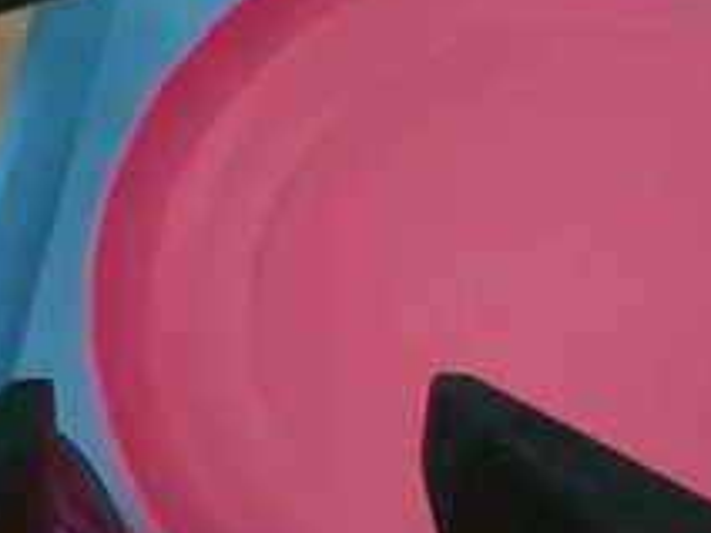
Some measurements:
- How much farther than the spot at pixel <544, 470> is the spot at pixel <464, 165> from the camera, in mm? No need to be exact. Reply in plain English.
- Estimated 238 mm.
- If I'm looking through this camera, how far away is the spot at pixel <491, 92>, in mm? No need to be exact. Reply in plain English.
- It's 333 mm away.
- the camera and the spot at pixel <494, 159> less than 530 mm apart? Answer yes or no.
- yes
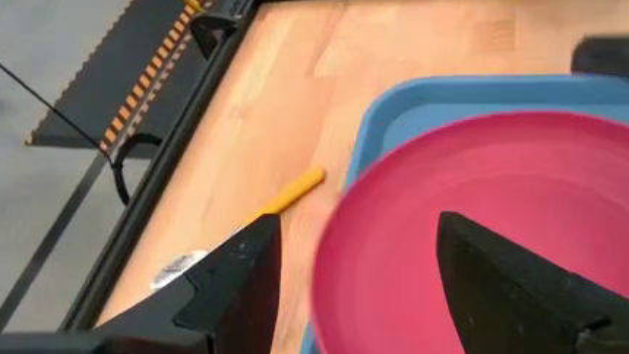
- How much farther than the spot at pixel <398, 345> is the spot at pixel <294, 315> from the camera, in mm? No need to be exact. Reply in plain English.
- Estimated 74 mm.
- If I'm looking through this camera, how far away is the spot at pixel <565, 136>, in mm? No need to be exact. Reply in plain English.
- It's 333 mm away.
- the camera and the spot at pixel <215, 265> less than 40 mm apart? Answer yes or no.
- no
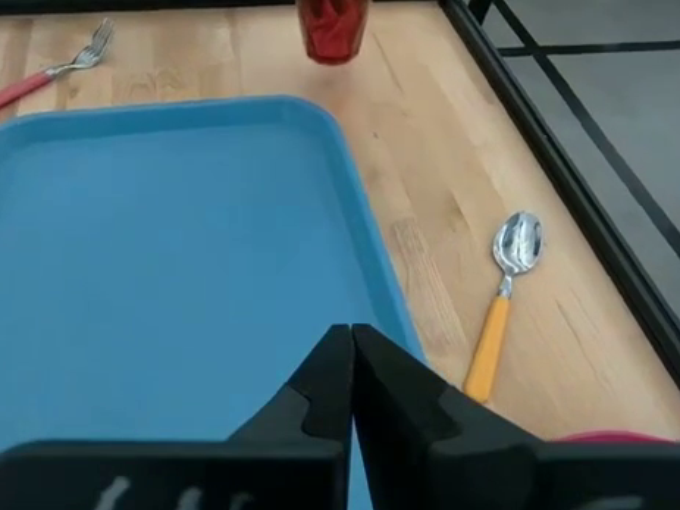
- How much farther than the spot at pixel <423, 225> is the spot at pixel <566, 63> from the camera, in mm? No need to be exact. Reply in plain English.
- Estimated 1755 mm.
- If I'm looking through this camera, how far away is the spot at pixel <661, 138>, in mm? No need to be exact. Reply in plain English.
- It's 2002 mm away.
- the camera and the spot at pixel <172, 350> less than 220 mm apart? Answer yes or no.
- no
